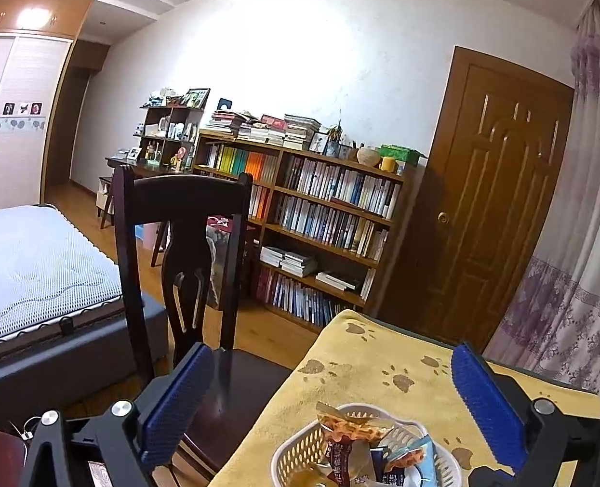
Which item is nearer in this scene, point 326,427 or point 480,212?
point 326,427

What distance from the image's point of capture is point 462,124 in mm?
1528

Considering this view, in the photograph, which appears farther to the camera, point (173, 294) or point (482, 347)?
point (482, 347)

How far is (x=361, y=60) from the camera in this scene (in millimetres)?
1777

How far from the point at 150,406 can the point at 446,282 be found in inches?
75.01

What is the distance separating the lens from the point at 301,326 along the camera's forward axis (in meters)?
1.96

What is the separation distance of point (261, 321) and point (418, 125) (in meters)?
1.62

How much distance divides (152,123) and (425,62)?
2600 millimetres

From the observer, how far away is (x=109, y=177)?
2.90 m

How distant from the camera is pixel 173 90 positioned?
266.2 cm

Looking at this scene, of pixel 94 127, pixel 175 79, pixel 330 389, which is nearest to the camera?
pixel 330 389

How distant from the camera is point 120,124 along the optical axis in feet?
10.53

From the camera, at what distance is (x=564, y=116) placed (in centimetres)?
117.6

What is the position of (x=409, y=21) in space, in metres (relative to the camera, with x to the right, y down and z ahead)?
(0.718, -1.605, 1.567)

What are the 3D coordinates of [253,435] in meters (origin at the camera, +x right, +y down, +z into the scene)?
(-0.059, 0.217, 0.285)

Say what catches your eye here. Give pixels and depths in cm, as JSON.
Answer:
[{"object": "brown door", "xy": [498, 197], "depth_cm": 149.3}, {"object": "dark wooden chair", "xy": [184, 245], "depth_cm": 67.7}, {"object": "white perforated basket", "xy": [449, 480], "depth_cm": 20.1}]

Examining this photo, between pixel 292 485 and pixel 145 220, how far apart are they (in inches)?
20.94

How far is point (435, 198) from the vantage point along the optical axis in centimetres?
167.5
